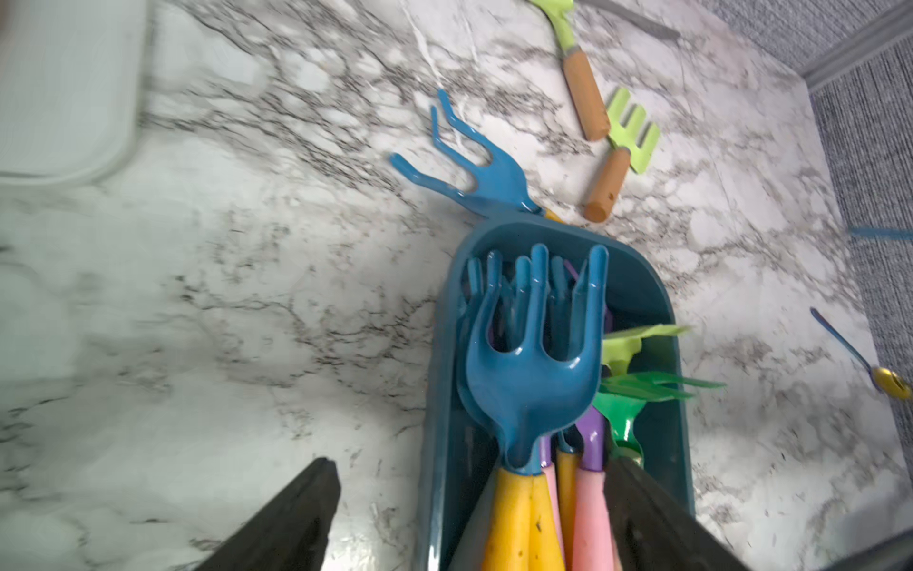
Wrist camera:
In the hand cam, gripper up or down to aim squarely at the yellow handle @ [511, 510]? Reply in plain English. -> Should be down.
Side of the yellow handle @ [511, 510] with respect to the end effector: left or right? Reply in plain English. -> Right, that's it.
